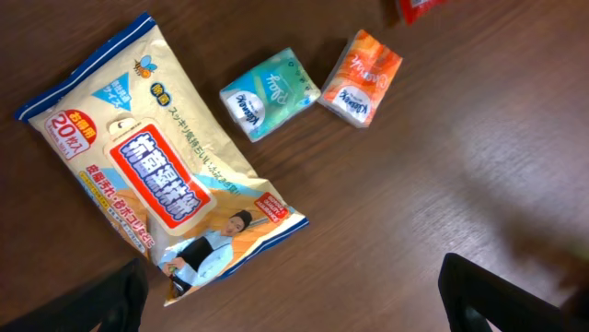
Question: Suppose the green packet seen at x=274, y=90 is centered in the frame; which way should the camera turn to center the yellow wipes pack instead, left or right?
Answer: left

Question: An arrow in the image starts at the green packet seen at x=274, y=90 and ends at the yellow wipes pack. Ignoring vertical movement, which way does it point, right or left?
Answer: left

